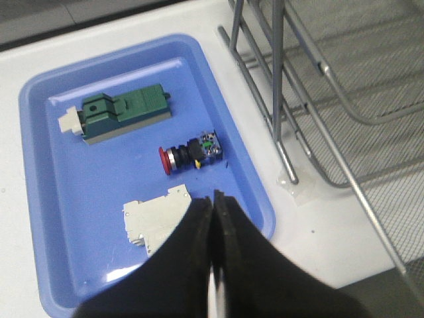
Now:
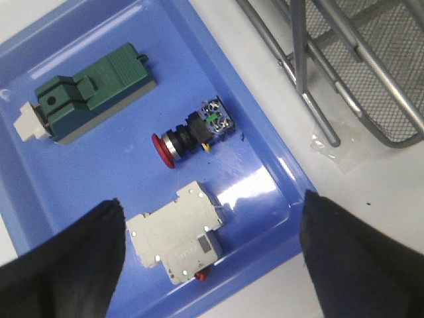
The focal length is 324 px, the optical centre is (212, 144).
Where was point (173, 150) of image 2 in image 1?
[172, 161]
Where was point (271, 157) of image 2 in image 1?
[245, 181]
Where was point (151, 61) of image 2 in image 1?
[172, 99]
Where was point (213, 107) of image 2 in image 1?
[209, 137]
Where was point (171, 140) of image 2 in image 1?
[173, 153]
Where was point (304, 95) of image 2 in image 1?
[277, 143]
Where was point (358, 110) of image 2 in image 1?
[309, 153]
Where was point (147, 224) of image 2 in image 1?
[139, 209]
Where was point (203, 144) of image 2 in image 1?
[196, 161]
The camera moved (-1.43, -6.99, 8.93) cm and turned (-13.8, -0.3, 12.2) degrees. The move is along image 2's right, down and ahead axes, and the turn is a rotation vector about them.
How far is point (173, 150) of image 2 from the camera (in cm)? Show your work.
In image 1: (172, 161)
Lens distortion: small
Corrected for the turn = (172, 161) rotated by (13.8, 0.3, -12.2) degrees = (169, 91)
Disparity in y = 91 − 150 = -59 px
Pixels from centre = 91 − 144 = -53 px
Depth = (focal length × move down − pixels from centre × move ahead) / disparity = (324 × (-6.99) − (-53) × 8.93) / (-59) = (-2264.76 − (-473.29)) / (-59) = -1791.47 / (-59) = 30.4 cm
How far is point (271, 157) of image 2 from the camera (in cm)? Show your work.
In image 1: (245, 181)
Lens distortion: small
Corrected for the turn = (245, 181) rotated by (13.8, 0.3, -12.2) degrees = (246, 95)
Disparity in y = 95 − 157 = -62 px
Pixels from centre = 95 − 144 = -49 px
Depth = (focal length × move down − pixels from centre × move ahead) / disparity = (324 × (-6.99) − (-49) × 8.93) / (-62) = (-2264.76 − (-437.57)) / (-62) = -1827.19 / (-62) = 29.5 cm
